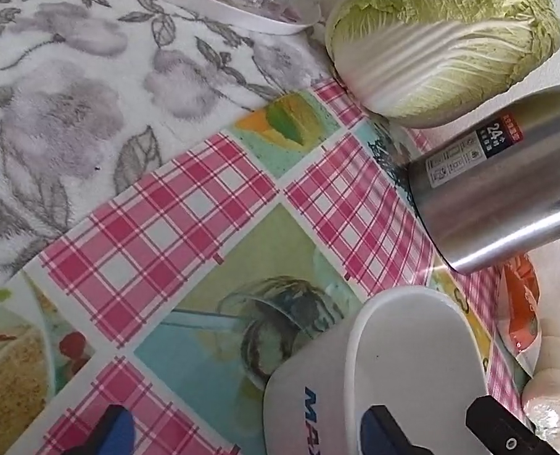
Question: Going by depth from the camera, is the surface at x=331, y=372 the nearer one relative to the surface at x=231, y=14? Answer yes or no.
Answer: Yes

Question: Going by depth from the camera, is the surface at x=225, y=261 the nearer one relative to the surface at x=153, y=304? Answer yes or no.
Answer: No

Question: Going by depth from the camera, is the surface at x=132, y=349 the nearer one relative to the surface at x=335, y=199? Answer yes or no.
Answer: Yes

Question: How much distance separates the camera from the surface at x=508, y=116?
Answer: Somewhere near 10.7 inches.

Question: Using depth, how far is the surface at x=508, y=116 from the surface at x=335, y=199?
Answer: Roughly 7.1 inches in a straight line.

